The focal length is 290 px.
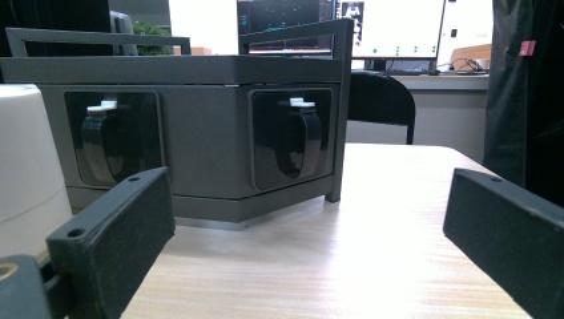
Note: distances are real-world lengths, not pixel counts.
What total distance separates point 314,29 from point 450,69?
1.840 m

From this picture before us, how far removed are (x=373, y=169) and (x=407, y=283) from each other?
25.1cm

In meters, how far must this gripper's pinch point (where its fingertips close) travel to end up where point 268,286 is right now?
0.096

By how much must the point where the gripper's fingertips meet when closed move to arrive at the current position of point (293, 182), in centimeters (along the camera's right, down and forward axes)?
(0.1, 1.3, 13.2)

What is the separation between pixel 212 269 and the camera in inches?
7.50

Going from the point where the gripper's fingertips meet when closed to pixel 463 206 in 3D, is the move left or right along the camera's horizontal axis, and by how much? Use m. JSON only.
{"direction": "right", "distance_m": 0.047}

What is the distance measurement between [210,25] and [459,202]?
13.367ft

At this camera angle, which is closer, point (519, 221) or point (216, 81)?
point (519, 221)

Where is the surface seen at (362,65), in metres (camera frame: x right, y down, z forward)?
(0.528, -0.613, 1.887)

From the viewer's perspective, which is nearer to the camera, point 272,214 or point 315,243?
point 315,243

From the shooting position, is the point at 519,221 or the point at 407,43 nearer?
the point at 519,221

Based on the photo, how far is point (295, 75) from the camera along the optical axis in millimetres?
224

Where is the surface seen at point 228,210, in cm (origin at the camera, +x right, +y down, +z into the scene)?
(-4.0, 3.8, 21.8)

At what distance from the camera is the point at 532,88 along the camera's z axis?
1.122 m

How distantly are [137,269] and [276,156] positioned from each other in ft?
0.521

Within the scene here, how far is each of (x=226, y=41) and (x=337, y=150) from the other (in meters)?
3.786

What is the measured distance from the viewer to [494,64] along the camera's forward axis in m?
1.233

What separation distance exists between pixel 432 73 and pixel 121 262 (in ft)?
6.022

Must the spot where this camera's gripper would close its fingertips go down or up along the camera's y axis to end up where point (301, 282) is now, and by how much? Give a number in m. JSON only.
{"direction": "down", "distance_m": 0.069}

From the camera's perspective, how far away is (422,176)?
0.385 m

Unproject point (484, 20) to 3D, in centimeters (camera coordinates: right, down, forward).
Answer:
(234.1, -160.3, 330.8)

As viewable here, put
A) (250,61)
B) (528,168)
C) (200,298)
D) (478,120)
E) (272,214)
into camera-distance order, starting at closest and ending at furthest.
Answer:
1. (200,298)
2. (250,61)
3. (272,214)
4. (528,168)
5. (478,120)

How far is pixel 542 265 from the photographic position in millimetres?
67

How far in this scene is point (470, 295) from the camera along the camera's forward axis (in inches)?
6.60

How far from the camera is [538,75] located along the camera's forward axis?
1.108 meters

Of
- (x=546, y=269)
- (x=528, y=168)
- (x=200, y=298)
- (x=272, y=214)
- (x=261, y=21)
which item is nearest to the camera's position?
(x=546, y=269)

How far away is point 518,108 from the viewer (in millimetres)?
1162
